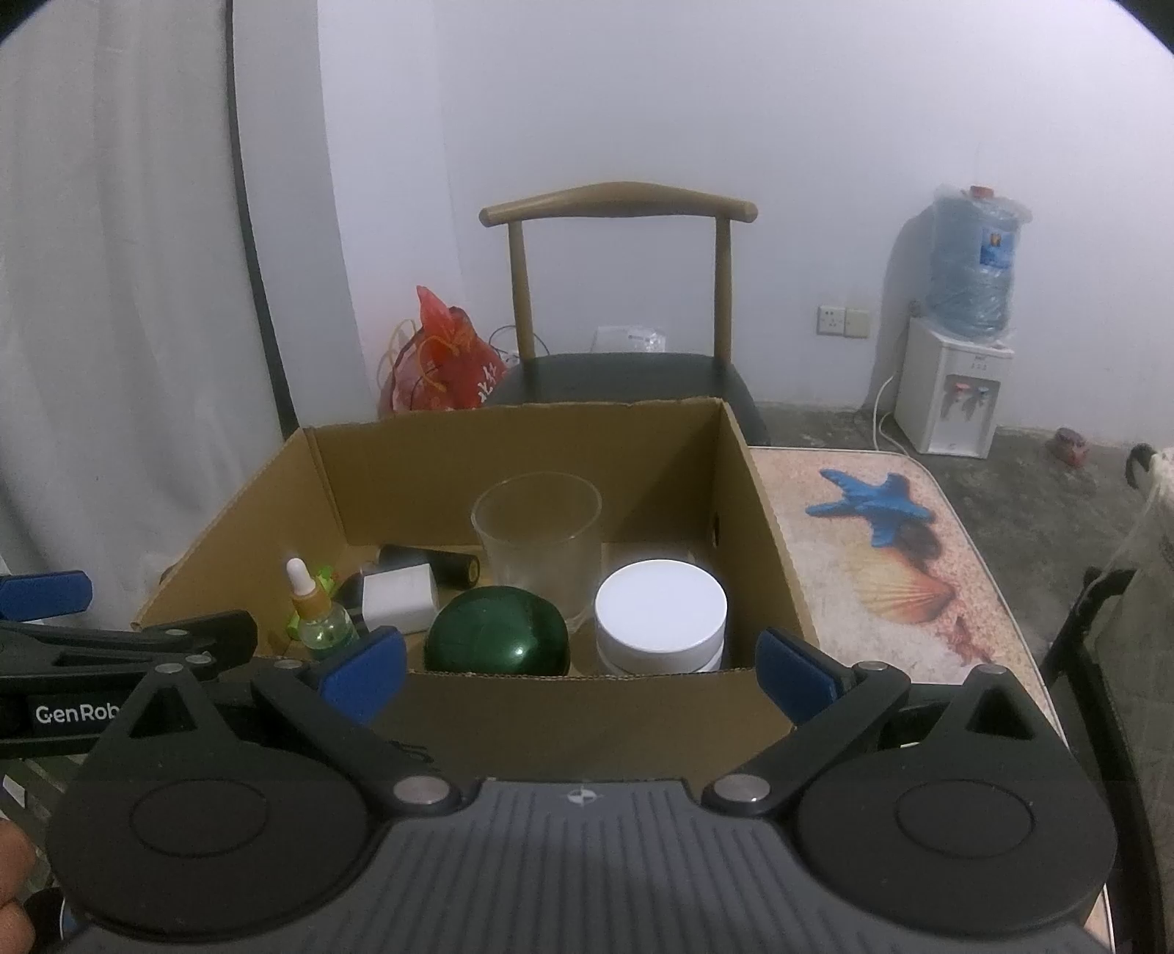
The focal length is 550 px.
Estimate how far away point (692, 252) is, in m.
1.44
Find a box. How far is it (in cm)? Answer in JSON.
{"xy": [670, 468], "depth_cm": 36.3}
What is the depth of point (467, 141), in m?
1.34
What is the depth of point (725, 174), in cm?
127.8
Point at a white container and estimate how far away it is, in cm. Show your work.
Position in the image: (658, 610)
Edge pixels: (596, 619), (726, 614)
Size in the image = √((726 − 596)² + (619 − 614)²) = 130 px
True size ≈ 4.9 cm
Depth = focal length × true size ÷ size in the image = 550 × 4.9 ÷ 130 = 20.7 cm
